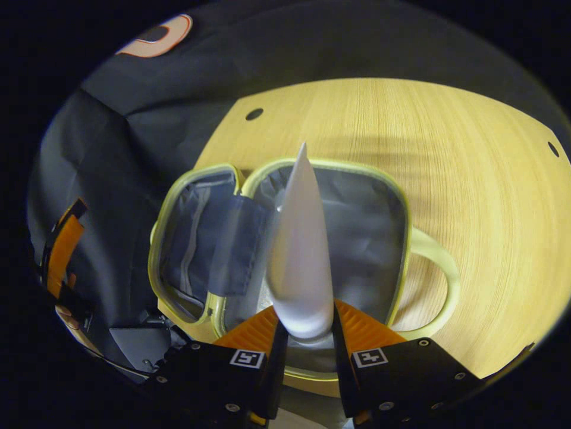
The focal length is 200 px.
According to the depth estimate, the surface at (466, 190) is 189 mm from the camera.
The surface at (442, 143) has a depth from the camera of 221 mm.
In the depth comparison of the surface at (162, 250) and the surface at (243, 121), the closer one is the surface at (162, 250).
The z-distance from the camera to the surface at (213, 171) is 326 mm.
